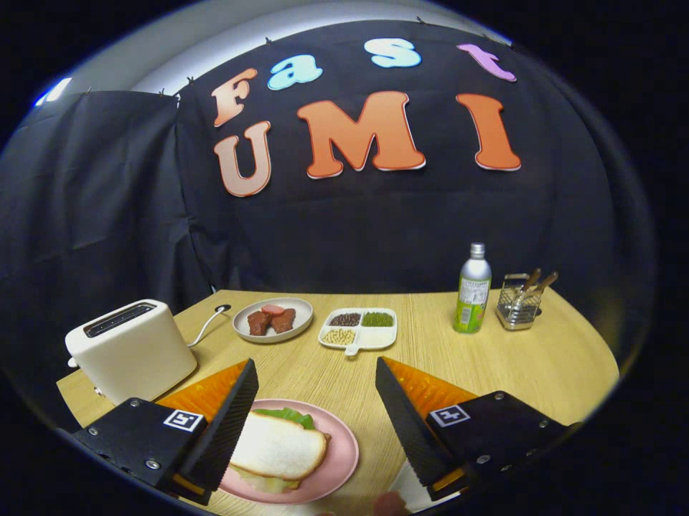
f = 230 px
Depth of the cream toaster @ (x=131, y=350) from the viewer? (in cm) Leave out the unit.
20.7
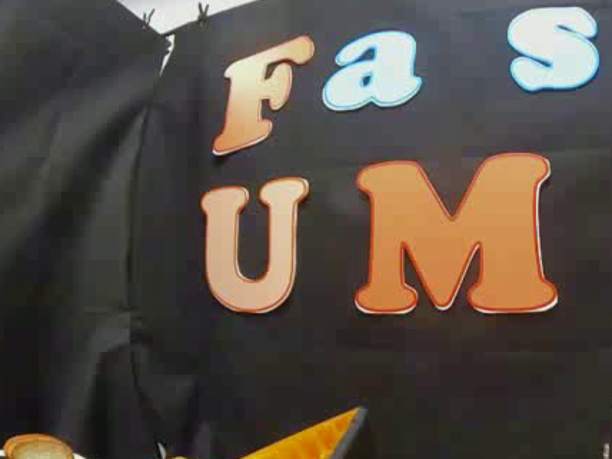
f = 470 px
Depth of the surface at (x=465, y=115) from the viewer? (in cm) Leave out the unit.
86.3
